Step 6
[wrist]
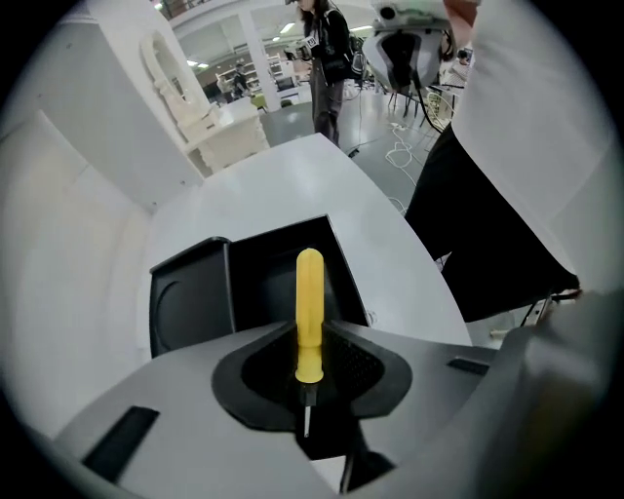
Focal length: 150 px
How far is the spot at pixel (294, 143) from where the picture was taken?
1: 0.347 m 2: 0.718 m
1
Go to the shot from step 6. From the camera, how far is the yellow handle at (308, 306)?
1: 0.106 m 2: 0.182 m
1
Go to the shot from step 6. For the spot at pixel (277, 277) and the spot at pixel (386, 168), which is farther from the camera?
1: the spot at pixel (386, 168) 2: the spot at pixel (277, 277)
1
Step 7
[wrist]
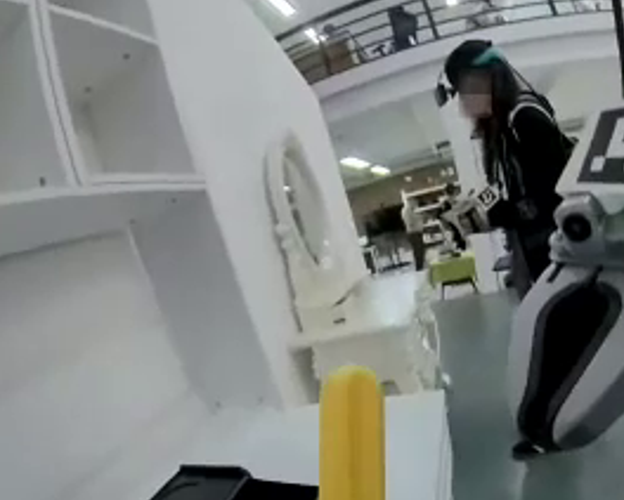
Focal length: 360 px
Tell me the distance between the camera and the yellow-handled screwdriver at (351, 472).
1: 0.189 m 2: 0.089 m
2
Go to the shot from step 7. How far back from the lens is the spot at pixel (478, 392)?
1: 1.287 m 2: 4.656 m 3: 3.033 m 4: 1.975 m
4
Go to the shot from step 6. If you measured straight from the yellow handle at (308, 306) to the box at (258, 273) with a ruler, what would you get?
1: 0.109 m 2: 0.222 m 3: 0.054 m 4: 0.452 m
1
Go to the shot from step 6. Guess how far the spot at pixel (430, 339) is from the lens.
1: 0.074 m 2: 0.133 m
2
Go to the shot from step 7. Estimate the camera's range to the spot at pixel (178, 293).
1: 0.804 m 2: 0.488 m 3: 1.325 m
1
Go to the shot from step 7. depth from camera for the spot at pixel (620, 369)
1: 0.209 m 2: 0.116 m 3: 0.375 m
2
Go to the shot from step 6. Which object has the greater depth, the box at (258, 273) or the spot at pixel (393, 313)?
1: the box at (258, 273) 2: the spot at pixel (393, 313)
1
